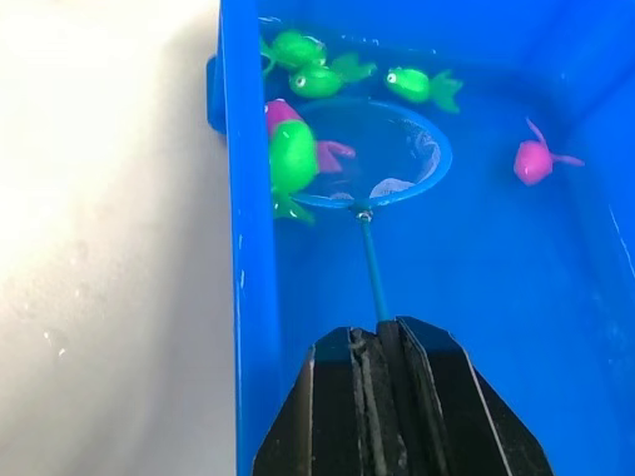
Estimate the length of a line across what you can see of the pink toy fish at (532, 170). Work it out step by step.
Real size ≈ 1.9 cm
Opposite edges: (523, 182), (549, 150)
Apparent size = √((549 - 523)² + (182 - 150)²) = 41 px
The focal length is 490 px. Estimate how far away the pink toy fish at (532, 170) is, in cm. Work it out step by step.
Depth = focal length × real size / apparent size = 490 × 1.9 / 41 = 22.7 cm
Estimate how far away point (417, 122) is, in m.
0.183
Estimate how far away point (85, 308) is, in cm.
18.0
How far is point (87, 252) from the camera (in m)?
0.188
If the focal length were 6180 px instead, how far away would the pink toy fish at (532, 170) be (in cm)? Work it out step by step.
Depth = focal length × real size / apparent size = 6180 × 1.9 / 41 = 286.4 cm
